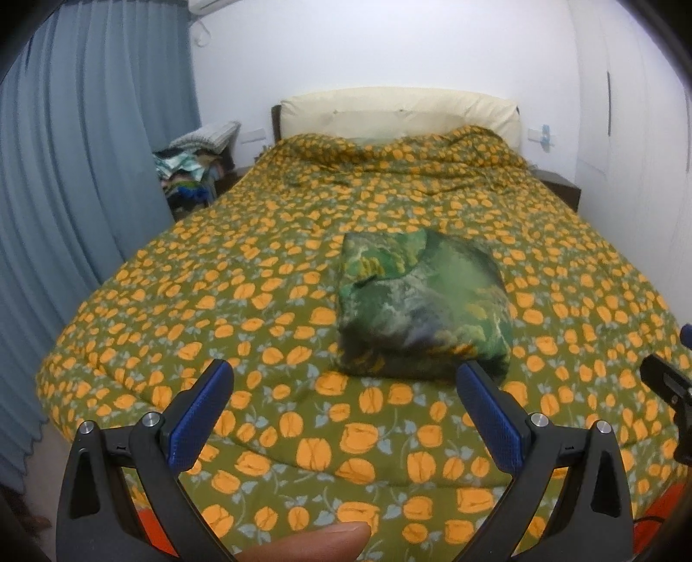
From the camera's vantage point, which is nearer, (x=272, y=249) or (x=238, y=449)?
(x=238, y=449)

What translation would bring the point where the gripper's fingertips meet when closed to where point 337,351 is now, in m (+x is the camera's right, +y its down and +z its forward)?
(-0.011, 0.065, 0.286)

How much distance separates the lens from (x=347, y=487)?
0.272m

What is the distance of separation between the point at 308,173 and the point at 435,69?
1.188 m

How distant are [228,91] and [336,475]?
2.399 metres

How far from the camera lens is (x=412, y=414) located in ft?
1.137

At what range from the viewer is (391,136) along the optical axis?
150.1cm

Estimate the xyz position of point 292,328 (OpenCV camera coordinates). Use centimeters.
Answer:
(-10.1, 7.7, 50.4)

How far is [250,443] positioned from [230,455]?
1.46 inches

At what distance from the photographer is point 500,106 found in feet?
4.186

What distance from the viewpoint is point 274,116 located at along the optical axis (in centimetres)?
169.3

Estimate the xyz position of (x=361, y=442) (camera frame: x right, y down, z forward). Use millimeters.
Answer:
(24, 211, 323)

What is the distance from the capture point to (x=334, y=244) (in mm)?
740

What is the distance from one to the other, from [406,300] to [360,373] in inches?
5.40

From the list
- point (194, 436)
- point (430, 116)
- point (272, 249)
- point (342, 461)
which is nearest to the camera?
point (194, 436)

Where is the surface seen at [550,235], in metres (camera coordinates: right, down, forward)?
(0.709, -0.184, 0.699)

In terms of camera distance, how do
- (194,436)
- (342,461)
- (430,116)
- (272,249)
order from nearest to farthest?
1. (194,436)
2. (342,461)
3. (272,249)
4. (430,116)

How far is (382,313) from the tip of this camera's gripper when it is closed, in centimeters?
23.9

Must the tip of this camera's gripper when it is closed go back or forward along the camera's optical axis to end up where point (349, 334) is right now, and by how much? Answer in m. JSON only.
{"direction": "forward", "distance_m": 0.243}

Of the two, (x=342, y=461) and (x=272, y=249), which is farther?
(x=272, y=249)

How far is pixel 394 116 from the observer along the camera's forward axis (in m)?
1.456

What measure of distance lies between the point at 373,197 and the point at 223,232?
60.3 cm

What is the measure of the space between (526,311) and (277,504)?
566 mm

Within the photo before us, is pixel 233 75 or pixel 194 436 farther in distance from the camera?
pixel 233 75

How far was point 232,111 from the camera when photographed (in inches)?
65.76

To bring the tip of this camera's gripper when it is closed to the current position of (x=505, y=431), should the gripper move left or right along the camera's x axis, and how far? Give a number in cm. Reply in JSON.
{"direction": "right", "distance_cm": 5.4}

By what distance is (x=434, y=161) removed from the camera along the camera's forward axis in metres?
1.251
